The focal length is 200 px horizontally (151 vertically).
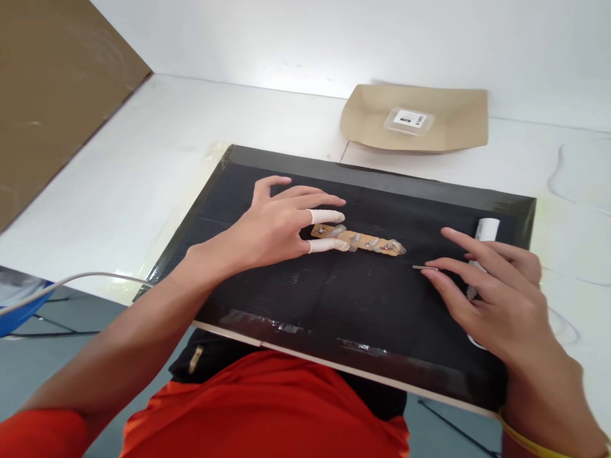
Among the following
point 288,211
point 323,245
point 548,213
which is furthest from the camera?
point 548,213

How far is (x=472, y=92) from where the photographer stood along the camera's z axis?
0.852 feet

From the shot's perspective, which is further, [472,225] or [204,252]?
[472,225]

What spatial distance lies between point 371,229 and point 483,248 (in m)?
0.117

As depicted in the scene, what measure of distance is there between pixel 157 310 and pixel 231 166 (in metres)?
0.257

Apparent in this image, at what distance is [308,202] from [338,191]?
0.101m

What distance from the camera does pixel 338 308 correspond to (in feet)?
0.782

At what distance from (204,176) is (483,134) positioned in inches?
16.03

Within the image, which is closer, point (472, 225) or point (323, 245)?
point (323, 245)

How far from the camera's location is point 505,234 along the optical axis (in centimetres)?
24.6

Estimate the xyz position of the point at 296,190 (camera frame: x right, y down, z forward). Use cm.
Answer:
(-0.9, -5.2, 20.4)

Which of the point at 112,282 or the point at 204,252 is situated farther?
the point at 112,282

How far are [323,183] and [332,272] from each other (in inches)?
6.43

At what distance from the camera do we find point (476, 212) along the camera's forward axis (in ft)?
0.840

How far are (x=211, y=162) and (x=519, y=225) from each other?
1.473ft

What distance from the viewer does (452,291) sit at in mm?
187

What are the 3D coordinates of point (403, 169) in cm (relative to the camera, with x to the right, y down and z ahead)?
(14.3, -11.4, 28.2)

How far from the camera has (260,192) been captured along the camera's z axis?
0.681 ft

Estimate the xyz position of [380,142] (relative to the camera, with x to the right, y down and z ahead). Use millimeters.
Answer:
(115, -174, 296)

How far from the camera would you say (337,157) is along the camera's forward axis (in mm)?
299

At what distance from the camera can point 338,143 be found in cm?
30.3

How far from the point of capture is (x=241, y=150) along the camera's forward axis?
1.032 ft

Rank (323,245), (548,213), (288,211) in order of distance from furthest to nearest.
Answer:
(548,213)
(323,245)
(288,211)
